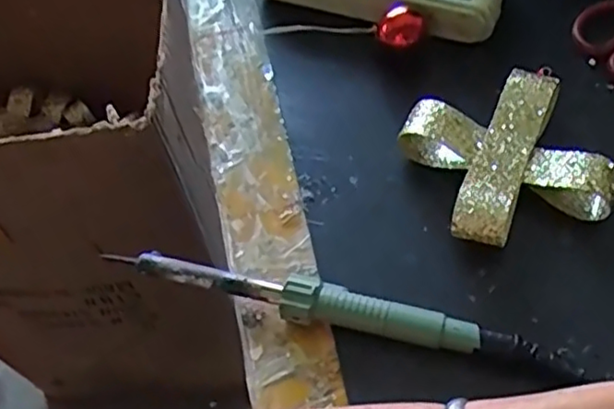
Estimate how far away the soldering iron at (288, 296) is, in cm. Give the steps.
Opposite edges: (99, 256), (479, 332)
True size parallel to the image plane ≈ 21.9 cm
Size in pixels = √((479 - 99)² + (332 - 256)²) = 388 px
Focal length ≈ 670 px
Distance = focal length · true size / size in pixels = 670 · 21.9 / 388 = 37.8 cm
